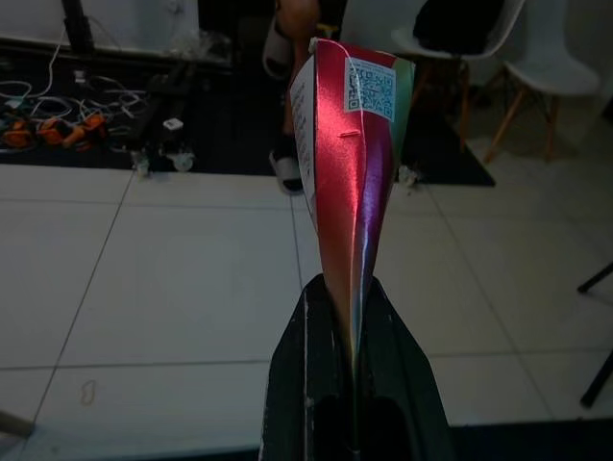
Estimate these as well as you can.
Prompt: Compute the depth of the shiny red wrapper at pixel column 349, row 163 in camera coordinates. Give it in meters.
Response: Approximately 0.091 meters.

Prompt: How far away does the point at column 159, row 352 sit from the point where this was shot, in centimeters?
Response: I'd estimate 95.5 centimeters.

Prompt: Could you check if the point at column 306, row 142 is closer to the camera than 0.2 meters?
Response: Yes

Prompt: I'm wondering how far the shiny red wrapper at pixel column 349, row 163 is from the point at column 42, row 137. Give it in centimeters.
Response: Close to 165.1 centimeters.

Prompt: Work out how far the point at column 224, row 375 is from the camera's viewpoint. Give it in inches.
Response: The camera is 36.3 inches from the point at column 224, row 375.

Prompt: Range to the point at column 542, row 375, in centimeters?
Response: Estimated at 98.7 centimeters.

